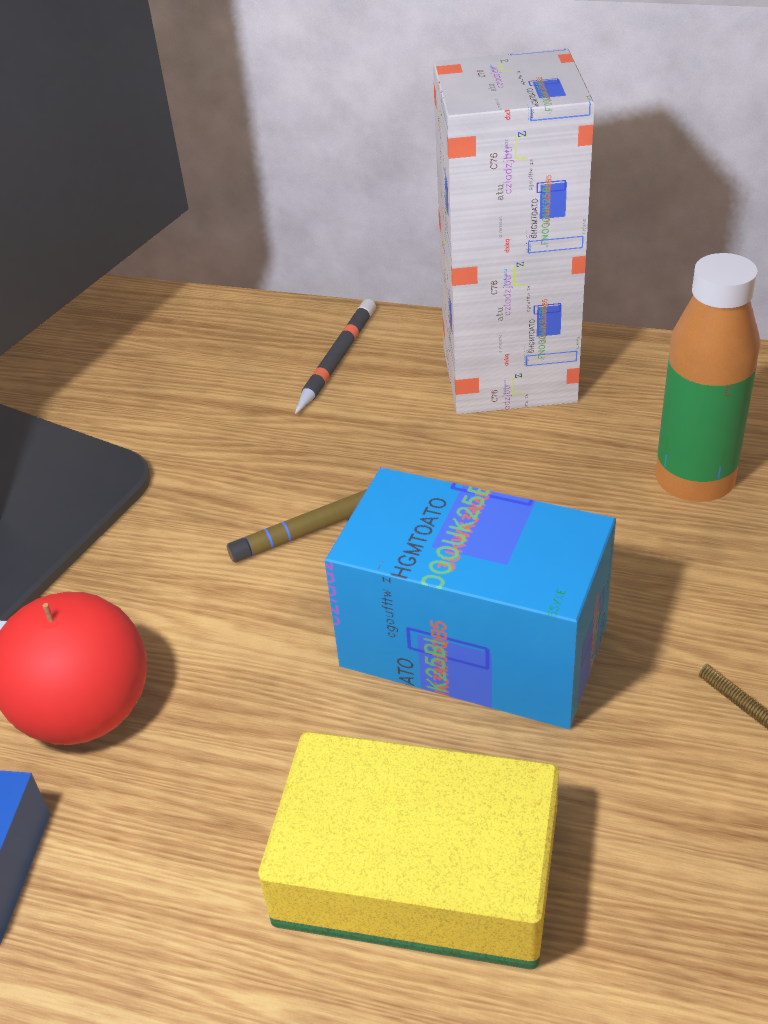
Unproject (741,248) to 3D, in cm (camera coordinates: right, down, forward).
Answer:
(26.5, -19.5, 89.4)

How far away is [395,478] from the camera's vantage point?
588 mm

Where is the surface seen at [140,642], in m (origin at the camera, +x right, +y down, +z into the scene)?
(-0.115, 0.062, 0.570)

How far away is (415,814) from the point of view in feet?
1.613

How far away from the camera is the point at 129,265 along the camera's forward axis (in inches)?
41.79

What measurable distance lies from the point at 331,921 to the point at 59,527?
0.965ft

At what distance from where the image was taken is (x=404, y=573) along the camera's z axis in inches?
21.29

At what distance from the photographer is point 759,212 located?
2.859 ft

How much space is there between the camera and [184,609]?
0.639 metres

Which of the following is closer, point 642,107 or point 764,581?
point 764,581

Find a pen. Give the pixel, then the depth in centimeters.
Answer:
(336, 353), 78.4 centimeters

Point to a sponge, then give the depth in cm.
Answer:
(414, 848), 48.0 cm

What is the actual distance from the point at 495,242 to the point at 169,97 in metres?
0.397

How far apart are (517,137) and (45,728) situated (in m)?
0.374

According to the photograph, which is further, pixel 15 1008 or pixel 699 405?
pixel 699 405

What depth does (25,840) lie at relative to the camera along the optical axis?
52.6 cm

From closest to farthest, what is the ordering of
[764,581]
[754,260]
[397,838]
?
[397,838]
[764,581]
[754,260]

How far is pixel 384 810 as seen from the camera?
1.621ft

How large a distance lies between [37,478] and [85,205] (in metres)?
0.163
